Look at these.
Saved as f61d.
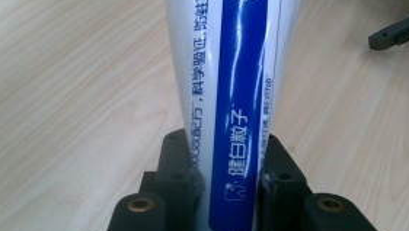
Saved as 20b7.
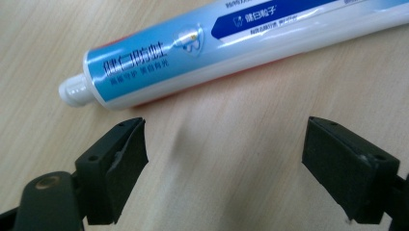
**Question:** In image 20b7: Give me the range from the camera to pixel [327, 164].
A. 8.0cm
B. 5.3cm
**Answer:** A.

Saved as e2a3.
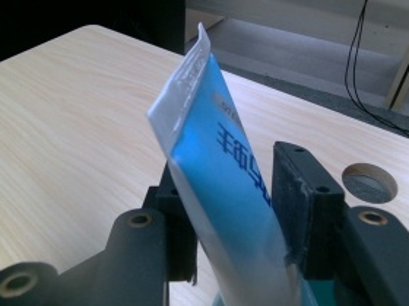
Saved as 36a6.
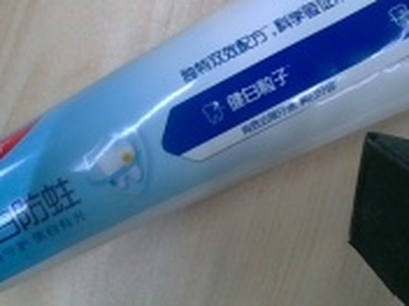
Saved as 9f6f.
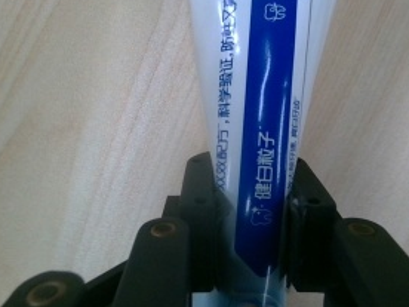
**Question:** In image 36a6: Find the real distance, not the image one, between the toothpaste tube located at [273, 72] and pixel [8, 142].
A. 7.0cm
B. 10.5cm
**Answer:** A.

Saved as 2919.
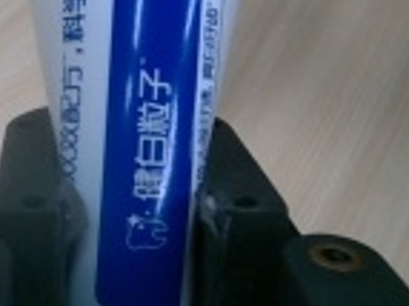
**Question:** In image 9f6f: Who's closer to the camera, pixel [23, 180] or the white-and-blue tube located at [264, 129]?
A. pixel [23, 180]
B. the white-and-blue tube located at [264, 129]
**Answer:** B.

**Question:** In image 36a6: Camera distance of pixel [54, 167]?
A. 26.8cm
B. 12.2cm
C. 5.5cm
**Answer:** B.

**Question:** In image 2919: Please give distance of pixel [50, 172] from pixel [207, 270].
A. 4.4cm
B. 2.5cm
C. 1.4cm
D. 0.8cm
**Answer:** B.

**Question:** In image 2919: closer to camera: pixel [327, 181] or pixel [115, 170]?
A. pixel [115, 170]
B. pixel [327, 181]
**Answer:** A.

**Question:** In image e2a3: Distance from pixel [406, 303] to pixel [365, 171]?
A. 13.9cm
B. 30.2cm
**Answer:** B.

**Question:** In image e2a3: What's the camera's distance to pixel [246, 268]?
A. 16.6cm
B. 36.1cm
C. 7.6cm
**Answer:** C.

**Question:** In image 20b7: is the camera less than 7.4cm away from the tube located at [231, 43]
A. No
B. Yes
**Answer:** A.

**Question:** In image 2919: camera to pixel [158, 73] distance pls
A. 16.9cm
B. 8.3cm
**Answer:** B.

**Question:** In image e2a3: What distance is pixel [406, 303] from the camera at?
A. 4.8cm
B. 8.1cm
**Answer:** A.

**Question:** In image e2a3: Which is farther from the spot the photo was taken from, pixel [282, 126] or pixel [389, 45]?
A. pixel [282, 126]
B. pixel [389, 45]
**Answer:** B.

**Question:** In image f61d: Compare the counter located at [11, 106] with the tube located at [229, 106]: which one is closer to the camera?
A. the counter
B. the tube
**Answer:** B.

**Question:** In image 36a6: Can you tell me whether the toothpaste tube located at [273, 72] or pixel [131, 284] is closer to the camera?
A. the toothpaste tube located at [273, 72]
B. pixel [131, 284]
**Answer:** A.

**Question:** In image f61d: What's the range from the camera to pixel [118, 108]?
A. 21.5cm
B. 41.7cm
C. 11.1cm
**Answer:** A.

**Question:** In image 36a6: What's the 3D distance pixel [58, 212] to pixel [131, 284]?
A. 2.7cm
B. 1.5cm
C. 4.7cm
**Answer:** C.

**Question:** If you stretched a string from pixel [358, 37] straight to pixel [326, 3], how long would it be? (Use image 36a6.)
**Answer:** 1.1cm

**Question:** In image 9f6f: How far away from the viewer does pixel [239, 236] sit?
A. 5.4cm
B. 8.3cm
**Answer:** B.

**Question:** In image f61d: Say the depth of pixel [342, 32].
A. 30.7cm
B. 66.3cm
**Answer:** A.

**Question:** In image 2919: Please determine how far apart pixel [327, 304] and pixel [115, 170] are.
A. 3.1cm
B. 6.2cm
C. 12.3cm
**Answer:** A.

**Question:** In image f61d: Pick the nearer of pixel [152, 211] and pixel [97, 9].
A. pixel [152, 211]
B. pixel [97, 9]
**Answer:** A.

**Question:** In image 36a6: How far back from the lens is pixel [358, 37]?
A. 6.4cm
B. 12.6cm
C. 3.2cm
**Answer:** B.

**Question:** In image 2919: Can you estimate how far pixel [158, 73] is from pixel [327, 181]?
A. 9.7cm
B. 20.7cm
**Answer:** B.

